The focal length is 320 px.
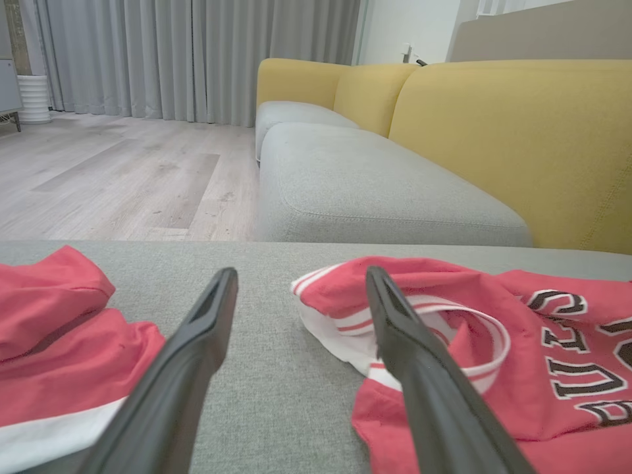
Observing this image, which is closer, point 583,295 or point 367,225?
point 583,295

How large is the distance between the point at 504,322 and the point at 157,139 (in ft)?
8.65

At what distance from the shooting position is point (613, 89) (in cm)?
61.5

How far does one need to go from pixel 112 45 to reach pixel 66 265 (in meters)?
3.63

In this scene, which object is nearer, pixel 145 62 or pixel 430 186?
pixel 430 186

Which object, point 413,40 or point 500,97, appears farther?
point 413,40

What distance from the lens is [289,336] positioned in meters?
0.23

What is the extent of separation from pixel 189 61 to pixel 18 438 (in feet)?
11.69

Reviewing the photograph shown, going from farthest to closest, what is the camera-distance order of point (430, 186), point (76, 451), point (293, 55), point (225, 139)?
1. point (293, 55)
2. point (225, 139)
3. point (430, 186)
4. point (76, 451)

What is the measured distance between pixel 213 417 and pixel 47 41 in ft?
12.96

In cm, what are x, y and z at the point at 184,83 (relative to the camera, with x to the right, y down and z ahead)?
(-127.4, -149.4, 310.2)

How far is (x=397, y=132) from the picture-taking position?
149.6cm

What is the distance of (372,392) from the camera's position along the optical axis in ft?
0.58

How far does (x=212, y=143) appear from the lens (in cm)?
246.8

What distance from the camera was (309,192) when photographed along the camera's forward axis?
643 mm

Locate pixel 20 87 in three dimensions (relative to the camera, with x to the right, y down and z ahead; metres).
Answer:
(-2.167, -1.101, 2.208)

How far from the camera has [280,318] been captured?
0.807 feet

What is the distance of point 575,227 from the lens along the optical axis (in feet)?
2.17

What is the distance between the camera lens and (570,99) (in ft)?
2.26

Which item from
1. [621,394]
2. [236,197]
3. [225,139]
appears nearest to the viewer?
[621,394]

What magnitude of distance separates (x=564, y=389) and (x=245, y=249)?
0.30 m

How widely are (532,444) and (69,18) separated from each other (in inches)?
156.97

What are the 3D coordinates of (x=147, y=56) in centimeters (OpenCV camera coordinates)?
(-157.3, -168.9, 294.8)
